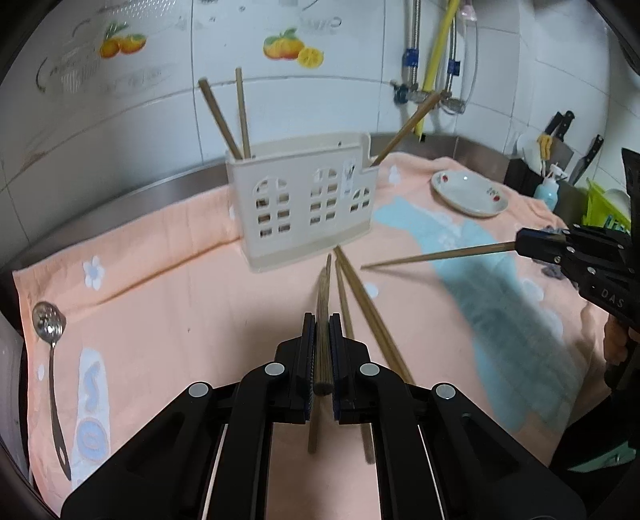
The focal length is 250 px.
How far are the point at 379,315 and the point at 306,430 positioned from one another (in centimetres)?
14.2

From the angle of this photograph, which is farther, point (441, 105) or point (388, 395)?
point (441, 105)

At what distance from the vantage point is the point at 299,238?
300mm

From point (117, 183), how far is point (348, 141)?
0.330 m

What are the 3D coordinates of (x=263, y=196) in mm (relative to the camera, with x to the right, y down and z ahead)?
(-61, -64, 243)

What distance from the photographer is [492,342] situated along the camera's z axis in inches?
8.67

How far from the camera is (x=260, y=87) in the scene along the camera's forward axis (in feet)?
0.911

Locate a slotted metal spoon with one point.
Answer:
(50, 332)

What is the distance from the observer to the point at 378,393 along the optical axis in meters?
0.064

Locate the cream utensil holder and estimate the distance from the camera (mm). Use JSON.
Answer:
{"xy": [304, 208], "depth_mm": 277}

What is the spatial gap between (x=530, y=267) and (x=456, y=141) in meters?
0.422

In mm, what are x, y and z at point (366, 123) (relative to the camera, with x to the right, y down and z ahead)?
(84, -256, 411)

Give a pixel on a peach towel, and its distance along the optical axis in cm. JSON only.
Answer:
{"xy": [168, 304], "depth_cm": 25.2}

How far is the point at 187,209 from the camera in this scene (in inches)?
11.20

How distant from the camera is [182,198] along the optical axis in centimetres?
28.1

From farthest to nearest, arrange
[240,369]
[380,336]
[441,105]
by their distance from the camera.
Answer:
[441,105] > [380,336] > [240,369]

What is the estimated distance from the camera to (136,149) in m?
0.229

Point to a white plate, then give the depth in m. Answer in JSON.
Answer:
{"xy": [468, 194], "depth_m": 0.482}

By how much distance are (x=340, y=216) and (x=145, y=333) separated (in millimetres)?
281

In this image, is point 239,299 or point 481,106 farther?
point 481,106

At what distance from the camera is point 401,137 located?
26.8 cm
